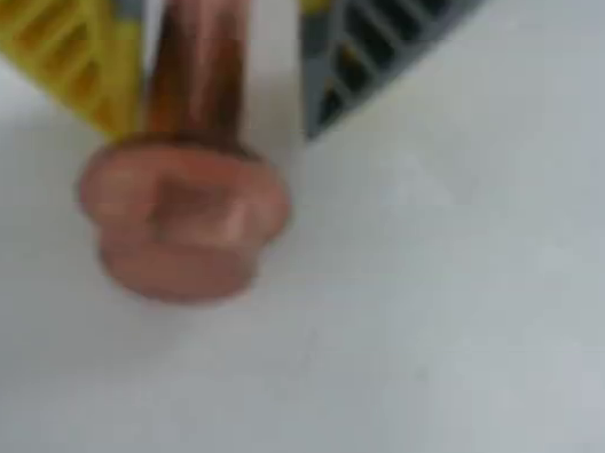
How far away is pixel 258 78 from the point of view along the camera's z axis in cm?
12.0

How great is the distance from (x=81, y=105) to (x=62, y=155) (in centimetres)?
3.7

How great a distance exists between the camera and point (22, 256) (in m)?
0.127

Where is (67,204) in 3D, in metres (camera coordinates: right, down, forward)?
(-0.057, -0.005, 0.123)

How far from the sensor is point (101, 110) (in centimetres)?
9.3

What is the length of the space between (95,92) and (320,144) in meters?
0.054

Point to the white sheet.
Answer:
[471,333]

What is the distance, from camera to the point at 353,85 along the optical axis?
8.7 centimetres

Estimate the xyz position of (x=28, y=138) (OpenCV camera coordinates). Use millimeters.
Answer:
(-64, -20, 118)

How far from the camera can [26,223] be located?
12.4 cm

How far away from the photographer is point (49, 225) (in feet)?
0.410

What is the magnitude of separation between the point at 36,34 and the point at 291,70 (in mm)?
58

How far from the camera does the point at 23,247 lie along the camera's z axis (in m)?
0.126

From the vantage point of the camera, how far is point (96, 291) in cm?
13.1

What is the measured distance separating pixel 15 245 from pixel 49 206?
0.54 inches

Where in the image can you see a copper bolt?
[186, 212]
